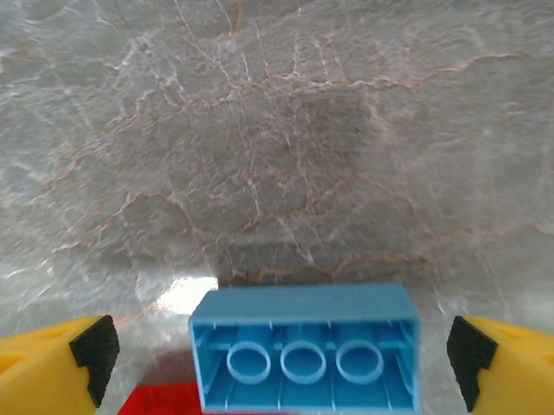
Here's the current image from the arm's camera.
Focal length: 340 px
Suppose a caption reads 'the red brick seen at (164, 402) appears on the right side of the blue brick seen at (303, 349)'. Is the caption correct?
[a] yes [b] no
b
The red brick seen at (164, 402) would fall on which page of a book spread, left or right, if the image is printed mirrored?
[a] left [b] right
b
